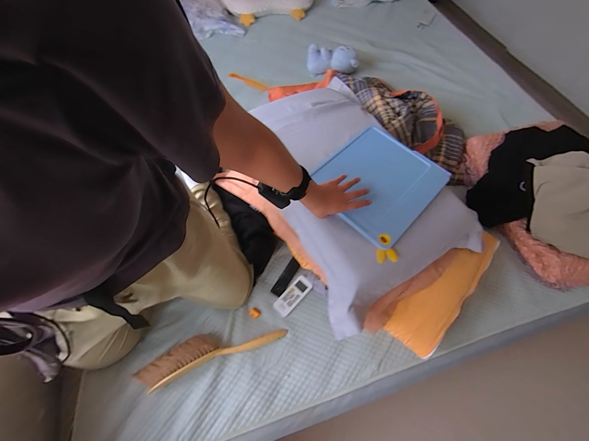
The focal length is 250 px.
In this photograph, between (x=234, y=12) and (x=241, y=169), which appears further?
(x=234, y=12)

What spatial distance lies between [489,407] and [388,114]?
109.4 centimetres

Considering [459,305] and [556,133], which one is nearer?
[459,305]

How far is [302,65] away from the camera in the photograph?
1.210 m

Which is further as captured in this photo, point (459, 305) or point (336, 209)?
point (459, 305)

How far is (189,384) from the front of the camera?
0.658 m

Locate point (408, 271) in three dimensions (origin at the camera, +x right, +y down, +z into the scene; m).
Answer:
(0.272, 0.122, 0.598)

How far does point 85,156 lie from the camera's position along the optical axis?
149 mm

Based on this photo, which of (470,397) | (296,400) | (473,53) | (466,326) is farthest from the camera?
(473,53)

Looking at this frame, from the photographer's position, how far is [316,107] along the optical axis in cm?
78.4

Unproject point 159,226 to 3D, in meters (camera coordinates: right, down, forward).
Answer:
(-0.201, 0.009, 0.375)

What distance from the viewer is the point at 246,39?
1237 mm

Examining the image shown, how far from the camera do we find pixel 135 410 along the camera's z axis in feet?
2.066

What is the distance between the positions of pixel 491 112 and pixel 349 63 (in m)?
0.637

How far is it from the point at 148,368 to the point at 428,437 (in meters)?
0.985

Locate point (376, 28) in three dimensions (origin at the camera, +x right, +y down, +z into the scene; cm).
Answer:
(42.5, -100.1, 130.9)

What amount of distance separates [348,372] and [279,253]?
39.0cm

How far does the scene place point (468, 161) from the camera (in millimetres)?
912

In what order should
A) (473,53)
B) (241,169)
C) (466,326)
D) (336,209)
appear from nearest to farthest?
(241,169) < (336,209) < (466,326) < (473,53)

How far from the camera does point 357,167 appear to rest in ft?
2.113

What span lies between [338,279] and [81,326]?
54.3 cm

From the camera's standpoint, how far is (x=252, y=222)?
0.794 metres

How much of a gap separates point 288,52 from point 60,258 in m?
1.373
